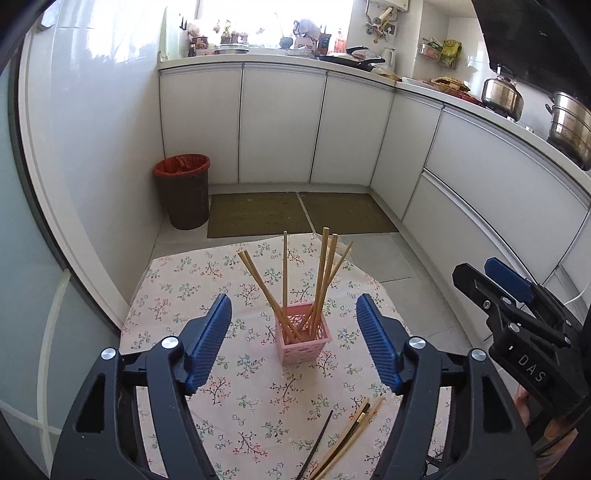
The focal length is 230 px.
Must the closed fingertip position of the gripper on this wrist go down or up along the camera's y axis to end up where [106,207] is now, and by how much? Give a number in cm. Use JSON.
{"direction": "up", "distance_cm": 13.3}

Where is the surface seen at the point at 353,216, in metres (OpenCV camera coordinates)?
(0.324, -0.140, 1.244)

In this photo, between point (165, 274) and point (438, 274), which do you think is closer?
point (165, 274)

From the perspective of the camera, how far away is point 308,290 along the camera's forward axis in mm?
508

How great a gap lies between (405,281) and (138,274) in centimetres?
110.5

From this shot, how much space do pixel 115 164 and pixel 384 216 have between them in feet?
4.407

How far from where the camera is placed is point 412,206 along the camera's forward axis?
3.316 feet

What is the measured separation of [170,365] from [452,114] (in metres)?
1.065

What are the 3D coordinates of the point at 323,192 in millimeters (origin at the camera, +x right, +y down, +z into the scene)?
(174, -302, 1389)

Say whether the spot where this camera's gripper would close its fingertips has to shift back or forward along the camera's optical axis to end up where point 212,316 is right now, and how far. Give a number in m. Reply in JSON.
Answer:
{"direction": "back", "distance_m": 0.027}

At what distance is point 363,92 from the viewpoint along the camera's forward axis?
96.7 cm

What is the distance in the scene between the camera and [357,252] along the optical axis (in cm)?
102.5

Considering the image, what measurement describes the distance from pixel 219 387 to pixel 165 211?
100.5 cm

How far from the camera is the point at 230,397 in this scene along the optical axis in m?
0.307

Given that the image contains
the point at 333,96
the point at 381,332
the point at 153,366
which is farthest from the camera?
the point at 333,96

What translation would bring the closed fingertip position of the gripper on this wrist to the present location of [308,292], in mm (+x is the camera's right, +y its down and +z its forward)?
(30, 82, 373)

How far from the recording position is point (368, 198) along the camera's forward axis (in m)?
1.409

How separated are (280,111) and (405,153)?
0.664m

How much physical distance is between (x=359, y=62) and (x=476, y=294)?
131.9 centimetres

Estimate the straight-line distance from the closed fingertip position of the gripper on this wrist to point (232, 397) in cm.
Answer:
30.9

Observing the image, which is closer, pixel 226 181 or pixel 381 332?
pixel 381 332

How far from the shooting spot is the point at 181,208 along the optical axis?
91.9cm

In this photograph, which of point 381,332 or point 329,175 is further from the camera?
point 329,175

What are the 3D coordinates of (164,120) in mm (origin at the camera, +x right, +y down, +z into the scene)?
(-639, -588, 864)

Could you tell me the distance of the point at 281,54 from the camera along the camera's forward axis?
1145 millimetres

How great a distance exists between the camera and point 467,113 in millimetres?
577

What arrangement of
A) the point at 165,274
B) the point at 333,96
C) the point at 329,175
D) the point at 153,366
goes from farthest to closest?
the point at 329,175
the point at 333,96
the point at 165,274
the point at 153,366
